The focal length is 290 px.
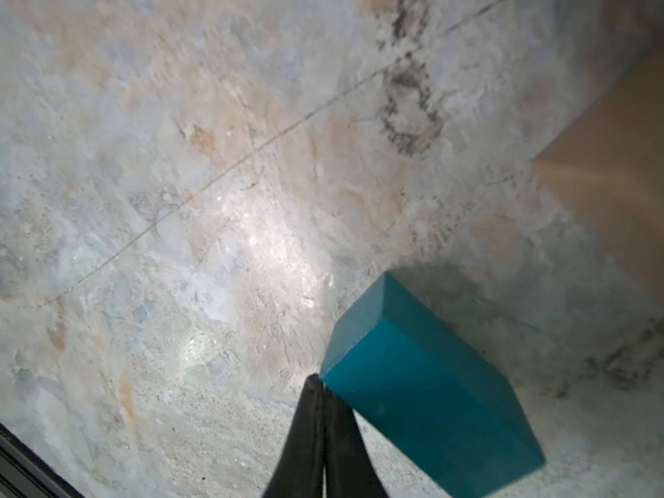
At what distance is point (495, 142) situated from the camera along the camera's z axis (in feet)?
0.244

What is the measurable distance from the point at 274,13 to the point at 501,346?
108 millimetres

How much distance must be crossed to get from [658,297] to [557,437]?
4.7 cm

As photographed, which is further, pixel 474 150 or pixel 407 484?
pixel 407 484

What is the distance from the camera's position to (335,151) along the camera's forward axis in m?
0.081

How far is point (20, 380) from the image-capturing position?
0.137 meters

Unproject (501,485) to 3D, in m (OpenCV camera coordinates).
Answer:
(0.043, 0.057, 0.077)

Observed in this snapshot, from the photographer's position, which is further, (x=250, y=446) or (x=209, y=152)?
(x=250, y=446)

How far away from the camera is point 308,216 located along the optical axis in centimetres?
8.7

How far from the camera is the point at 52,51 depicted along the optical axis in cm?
8.8

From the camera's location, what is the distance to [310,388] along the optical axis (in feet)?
0.280

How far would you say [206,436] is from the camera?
0.400ft

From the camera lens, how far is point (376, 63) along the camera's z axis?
74 mm

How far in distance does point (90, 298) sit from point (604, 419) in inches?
7.17

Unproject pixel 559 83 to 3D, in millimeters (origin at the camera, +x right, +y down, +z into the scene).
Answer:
(52, -36, 69)

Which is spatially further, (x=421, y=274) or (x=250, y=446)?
(x=250, y=446)

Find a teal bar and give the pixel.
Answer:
(428,393)

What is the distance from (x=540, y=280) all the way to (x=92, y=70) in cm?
14.6
